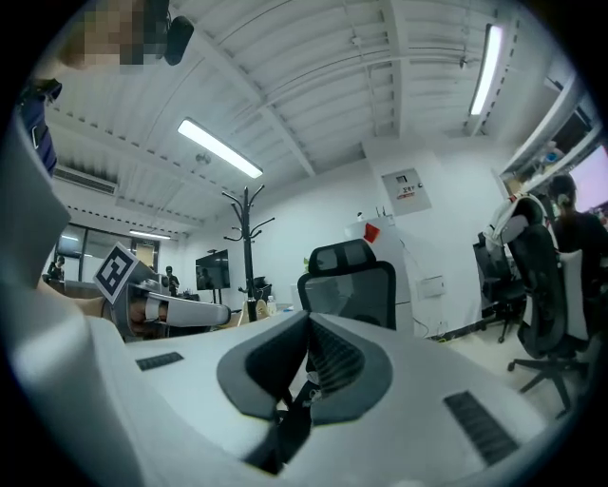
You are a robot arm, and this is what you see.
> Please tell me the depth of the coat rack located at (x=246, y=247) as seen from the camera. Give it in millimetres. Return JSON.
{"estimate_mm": 843}
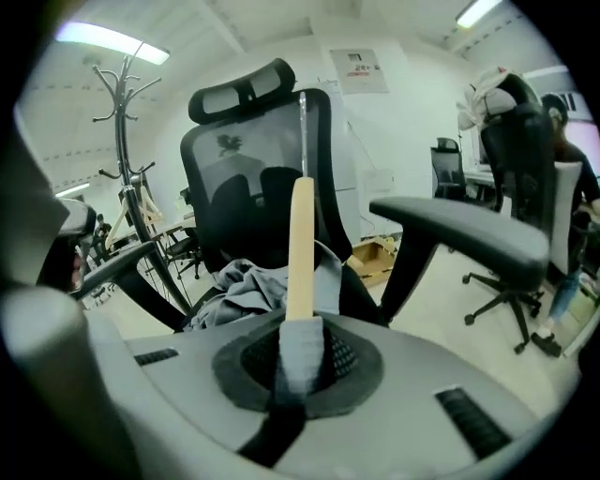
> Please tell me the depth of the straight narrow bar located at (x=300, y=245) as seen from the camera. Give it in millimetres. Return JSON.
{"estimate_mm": 90}
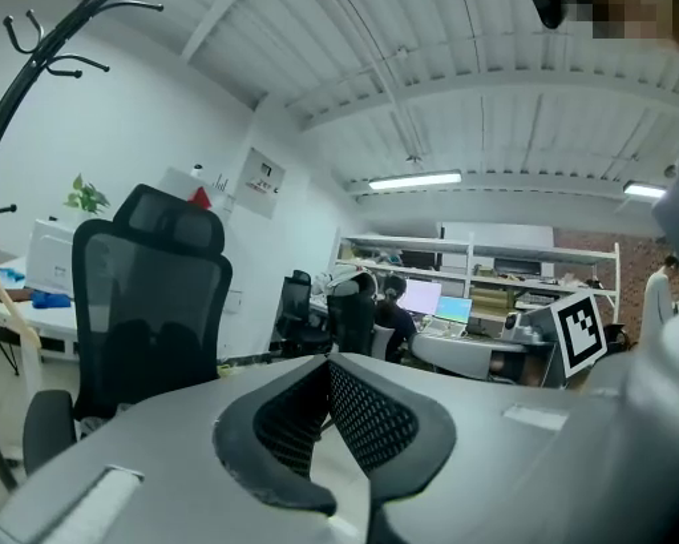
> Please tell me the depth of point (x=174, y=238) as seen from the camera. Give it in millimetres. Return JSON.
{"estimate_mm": 492}
